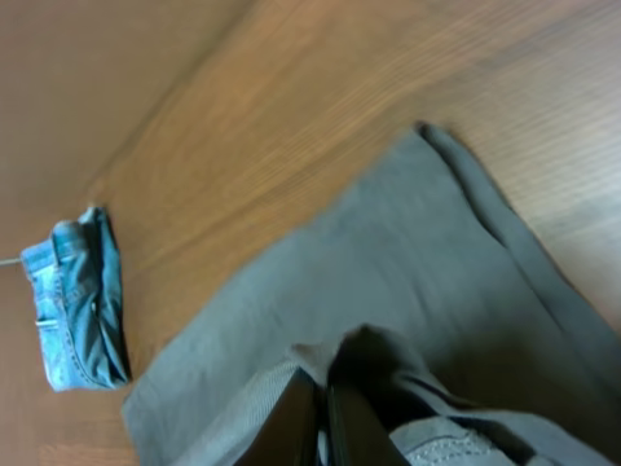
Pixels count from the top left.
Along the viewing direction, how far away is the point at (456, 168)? 24.2 cm.
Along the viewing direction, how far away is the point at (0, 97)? 39.9 cm.
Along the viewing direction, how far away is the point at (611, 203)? 19.1 cm.
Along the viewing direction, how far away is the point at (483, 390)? 22.3 cm.
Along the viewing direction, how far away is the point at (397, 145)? 26.9 cm.
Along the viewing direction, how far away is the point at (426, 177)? 25.5 cm.
